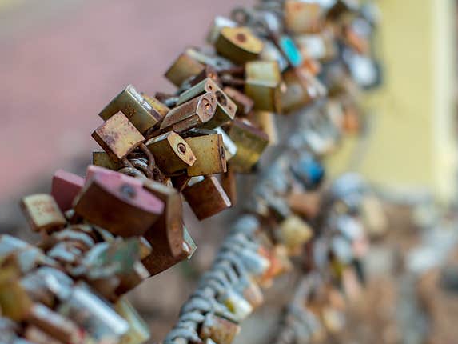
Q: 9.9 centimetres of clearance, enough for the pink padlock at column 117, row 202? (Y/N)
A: Y
